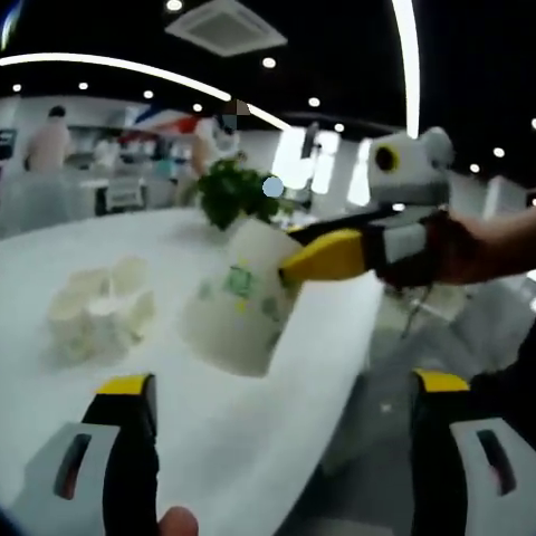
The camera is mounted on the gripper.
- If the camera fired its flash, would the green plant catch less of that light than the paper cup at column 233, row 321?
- yes
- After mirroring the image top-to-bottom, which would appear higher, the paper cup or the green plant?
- the paper cup
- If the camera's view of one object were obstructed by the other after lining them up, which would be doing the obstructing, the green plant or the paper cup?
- the paper cup
